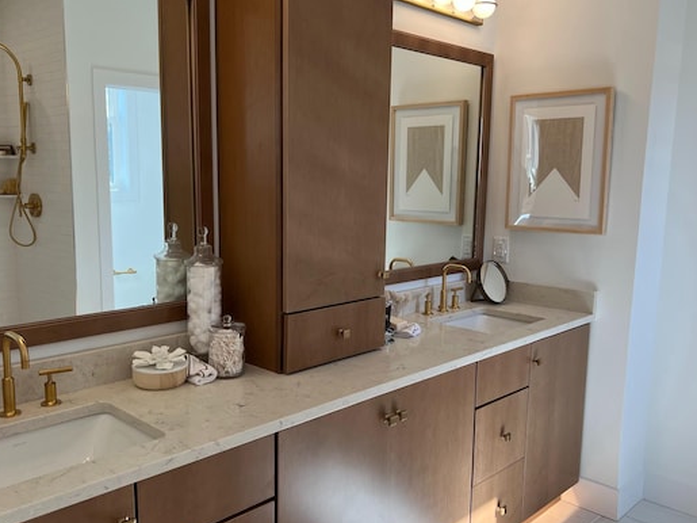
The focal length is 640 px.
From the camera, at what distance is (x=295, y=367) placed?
1.84 metres

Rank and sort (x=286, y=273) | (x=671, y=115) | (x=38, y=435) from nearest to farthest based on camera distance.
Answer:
(x=38, y=435) → (x=286, y=273) → (x=671, y=115)

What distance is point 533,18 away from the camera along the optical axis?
290cm

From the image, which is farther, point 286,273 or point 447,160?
point 447,160

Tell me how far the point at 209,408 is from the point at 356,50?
3.62 feet

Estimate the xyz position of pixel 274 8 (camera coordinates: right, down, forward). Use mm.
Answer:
(-198, -670, 1717)

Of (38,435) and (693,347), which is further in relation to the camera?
(693,347)

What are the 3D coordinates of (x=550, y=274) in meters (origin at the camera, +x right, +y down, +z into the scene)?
(0.92, 0.06, 2.95)

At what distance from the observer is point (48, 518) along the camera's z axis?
112 cm

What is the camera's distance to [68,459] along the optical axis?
4.97 ft

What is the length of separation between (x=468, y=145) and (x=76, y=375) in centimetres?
199

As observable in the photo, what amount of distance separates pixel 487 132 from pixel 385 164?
1171 mm

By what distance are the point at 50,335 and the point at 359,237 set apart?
3.00 feet

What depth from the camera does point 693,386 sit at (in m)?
2.87

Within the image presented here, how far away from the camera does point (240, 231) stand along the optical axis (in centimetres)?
188

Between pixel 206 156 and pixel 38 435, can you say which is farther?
pixel 206 156

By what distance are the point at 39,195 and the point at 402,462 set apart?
4.09ft

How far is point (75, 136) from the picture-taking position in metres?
1.66

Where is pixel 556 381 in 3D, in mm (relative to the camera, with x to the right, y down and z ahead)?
(853, 491, 2634)

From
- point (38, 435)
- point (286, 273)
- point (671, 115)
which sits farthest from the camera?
point (671, 115)

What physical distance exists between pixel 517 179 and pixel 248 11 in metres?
1.58

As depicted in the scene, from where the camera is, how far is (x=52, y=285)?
1632 mm

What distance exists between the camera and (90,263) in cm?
171
